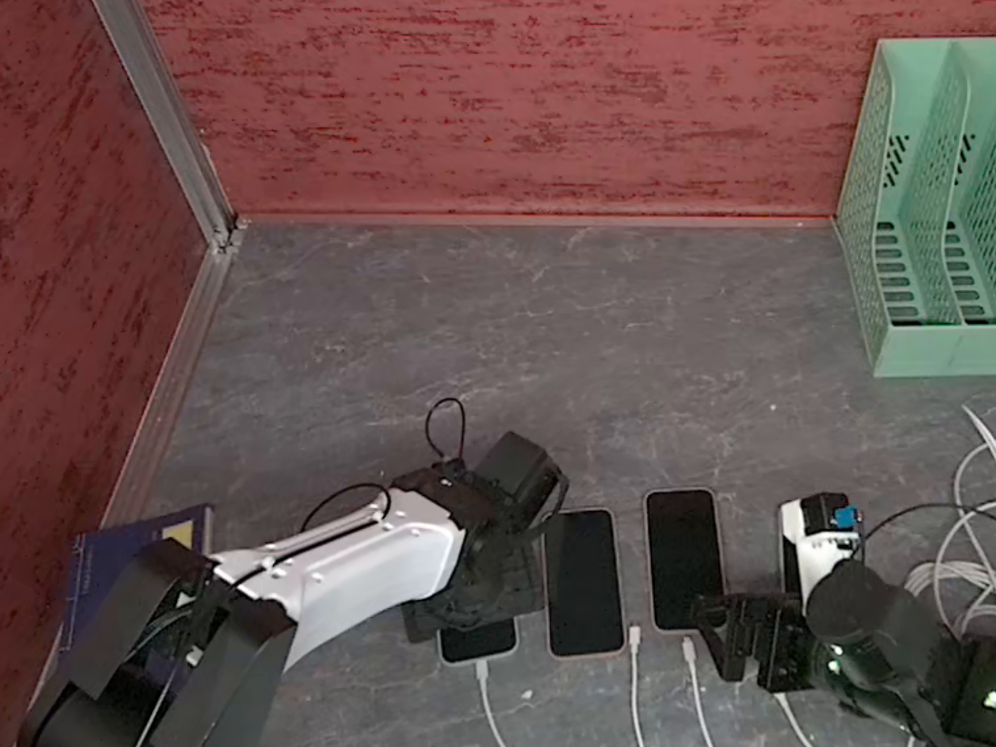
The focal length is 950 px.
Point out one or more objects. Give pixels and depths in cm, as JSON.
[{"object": "green file organizer rack", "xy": [921, 201], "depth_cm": 118.1}]
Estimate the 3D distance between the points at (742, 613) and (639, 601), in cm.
22.4
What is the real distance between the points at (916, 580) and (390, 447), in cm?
55.9
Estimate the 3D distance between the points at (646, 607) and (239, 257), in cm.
69.1
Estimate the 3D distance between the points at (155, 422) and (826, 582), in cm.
82.3
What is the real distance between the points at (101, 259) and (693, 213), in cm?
69.9
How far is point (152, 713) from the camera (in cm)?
41.6
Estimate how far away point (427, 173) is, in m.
1.217
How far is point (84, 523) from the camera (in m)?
0.985
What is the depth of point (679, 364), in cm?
109.3
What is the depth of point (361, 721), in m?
0.843
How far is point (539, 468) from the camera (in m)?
0.766
